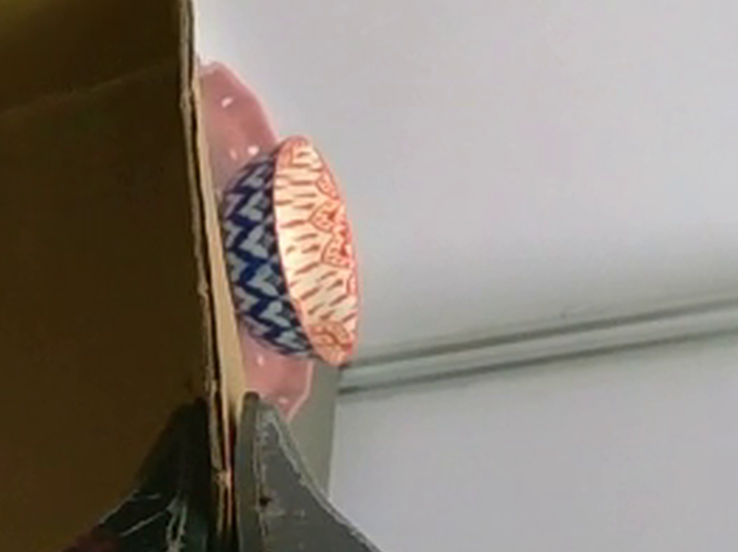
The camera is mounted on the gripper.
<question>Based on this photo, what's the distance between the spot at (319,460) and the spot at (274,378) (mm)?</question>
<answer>165 millimeters</answer>
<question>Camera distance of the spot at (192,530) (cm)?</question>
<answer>9.8 centimeters</answer>
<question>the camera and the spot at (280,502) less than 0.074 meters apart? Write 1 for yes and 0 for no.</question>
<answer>0</answer>
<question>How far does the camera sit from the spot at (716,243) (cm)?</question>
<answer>80.5 centimeters</answer>
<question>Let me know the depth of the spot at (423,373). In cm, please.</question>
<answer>88.6 centimeters</answer>
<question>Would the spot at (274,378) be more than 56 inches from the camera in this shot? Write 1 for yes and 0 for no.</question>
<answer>0</answer>
